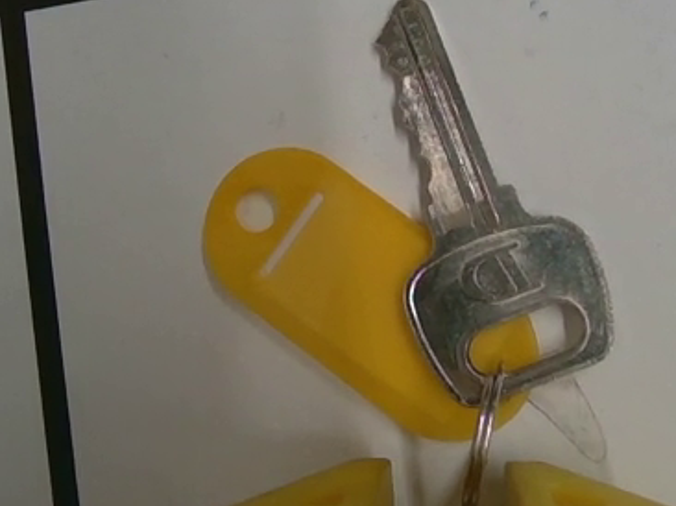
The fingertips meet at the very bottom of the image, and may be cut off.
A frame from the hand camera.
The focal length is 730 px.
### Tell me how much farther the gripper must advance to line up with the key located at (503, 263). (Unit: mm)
14 mm ahead.

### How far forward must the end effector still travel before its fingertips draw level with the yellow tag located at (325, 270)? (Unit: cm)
That'd be 1.6 cm.

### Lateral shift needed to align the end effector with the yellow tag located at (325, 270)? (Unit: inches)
From here, 0.7 in left.

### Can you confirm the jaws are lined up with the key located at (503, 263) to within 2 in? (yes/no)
yes

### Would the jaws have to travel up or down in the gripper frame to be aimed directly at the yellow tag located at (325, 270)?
Move up.

